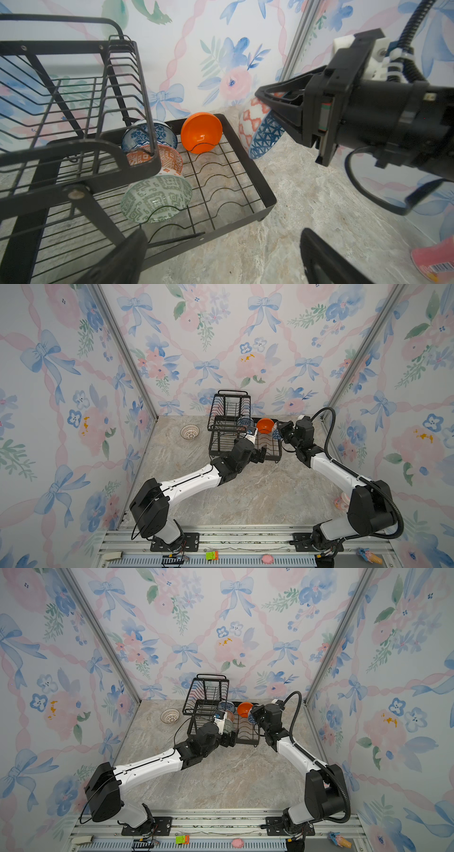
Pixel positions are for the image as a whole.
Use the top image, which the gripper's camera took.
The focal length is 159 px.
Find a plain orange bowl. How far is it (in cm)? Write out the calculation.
Location: (201, 133)
Opposite edges: (180, 133), (222, 133)
Size in pixels = 222 − 180 = 42 px
Actual size ≈ 11.4 cm
Distance from the camera = focal length × actual size / size in pixels = 159 × 11.4 / 42 = 43.2 cm
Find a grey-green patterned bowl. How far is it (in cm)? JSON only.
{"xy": [157, 199], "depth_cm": 32.9}
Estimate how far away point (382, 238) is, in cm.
36.2
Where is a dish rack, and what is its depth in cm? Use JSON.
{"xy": [267, 194], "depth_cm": 33.1}
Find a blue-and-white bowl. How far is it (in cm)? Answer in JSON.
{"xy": [163, 134], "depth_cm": 36.4}
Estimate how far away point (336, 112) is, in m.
0.121
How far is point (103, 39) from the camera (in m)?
0.348
